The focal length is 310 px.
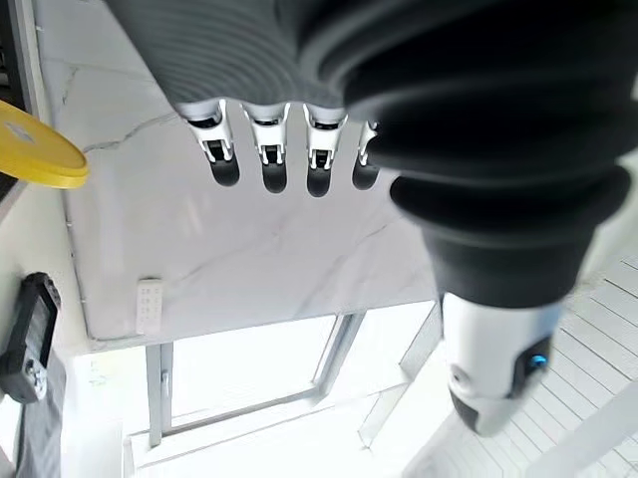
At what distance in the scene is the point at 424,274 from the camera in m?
1.45

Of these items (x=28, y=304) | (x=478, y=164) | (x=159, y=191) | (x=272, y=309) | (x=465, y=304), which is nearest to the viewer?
(x=478, y=164)

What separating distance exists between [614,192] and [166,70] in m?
0.09

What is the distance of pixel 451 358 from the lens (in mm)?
94

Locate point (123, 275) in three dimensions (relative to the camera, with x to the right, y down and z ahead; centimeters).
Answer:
(-56.7, 5.4, 87.4)

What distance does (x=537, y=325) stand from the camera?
0.07m

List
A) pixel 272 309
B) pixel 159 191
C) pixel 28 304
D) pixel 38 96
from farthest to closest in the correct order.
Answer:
pixel 272 309 → pixel 159 191 → pixel 38 96 → pixel 28 304

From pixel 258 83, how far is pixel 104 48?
77.8 centimetres

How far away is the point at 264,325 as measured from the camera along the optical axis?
4.016 ft

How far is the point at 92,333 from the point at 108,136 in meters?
0.59

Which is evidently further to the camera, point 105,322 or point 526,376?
point 105,322

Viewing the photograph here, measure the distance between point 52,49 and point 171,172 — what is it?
305 mm

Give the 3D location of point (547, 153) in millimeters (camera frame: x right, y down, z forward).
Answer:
(34, -16, 47)

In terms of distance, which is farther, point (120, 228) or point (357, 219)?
point (357, 219)

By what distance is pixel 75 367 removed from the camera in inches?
32.10

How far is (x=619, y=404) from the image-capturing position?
123.5cm

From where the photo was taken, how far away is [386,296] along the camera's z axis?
142.3 centimetres

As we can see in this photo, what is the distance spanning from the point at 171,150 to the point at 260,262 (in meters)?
0.43

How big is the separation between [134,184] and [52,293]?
13.73 inches

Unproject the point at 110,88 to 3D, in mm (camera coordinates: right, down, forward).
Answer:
(-446, -351, 644)

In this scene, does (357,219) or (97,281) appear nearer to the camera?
(97,281)

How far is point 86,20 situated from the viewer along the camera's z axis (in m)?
0.57

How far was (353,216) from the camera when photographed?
1.09m
